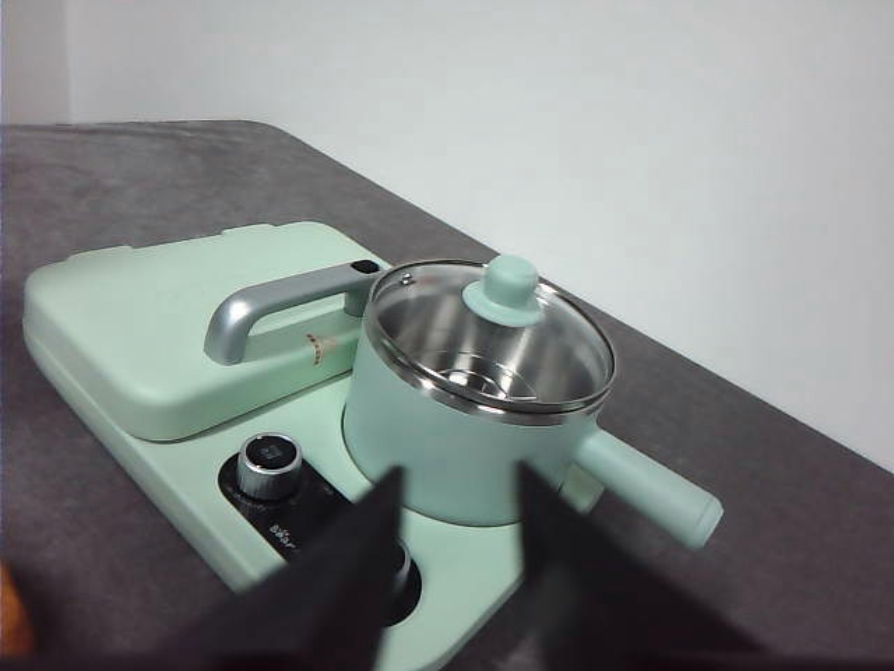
Width across the knob at [268, 469], please. [centimeters] Round it. Return JSON.

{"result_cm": 3}

which one closer to camera, the knob at [268, 469] or the lid at [489, 338]? Return JSON.

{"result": "knob"}

What is the longest measurement of the lid at [489, 338]? [centimeters] Round it. Return JSON.

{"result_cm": 15}

